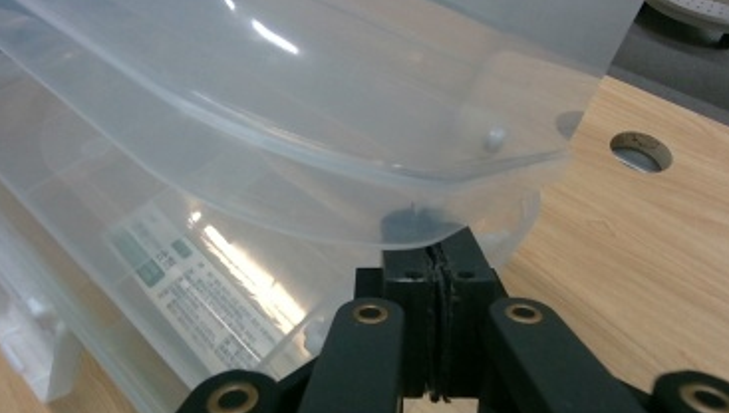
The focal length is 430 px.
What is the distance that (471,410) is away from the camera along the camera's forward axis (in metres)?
0.236

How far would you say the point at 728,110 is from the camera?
1.280 meters

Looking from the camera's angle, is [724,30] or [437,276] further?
[724,30]

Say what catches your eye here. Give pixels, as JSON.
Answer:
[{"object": "printed label", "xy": [195, 284]}]

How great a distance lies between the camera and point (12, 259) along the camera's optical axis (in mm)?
196

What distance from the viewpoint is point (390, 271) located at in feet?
0.279

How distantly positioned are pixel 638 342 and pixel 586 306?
0.114 feet

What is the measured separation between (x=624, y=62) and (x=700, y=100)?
26.7 cm

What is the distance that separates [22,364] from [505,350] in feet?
0.773

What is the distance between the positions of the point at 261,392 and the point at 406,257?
0.139ft

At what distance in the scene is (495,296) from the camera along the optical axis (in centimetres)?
8.1

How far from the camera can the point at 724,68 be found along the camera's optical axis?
1.409m

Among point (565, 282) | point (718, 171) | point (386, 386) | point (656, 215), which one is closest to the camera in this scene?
point (386, 386)

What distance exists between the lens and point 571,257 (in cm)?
29.4

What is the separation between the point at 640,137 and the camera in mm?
368

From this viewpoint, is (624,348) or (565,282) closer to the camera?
(624,348)

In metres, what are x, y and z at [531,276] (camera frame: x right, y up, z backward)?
(0.113, -0.048, -0.286)

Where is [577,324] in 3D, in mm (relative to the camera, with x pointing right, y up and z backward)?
(134, -74, -263)
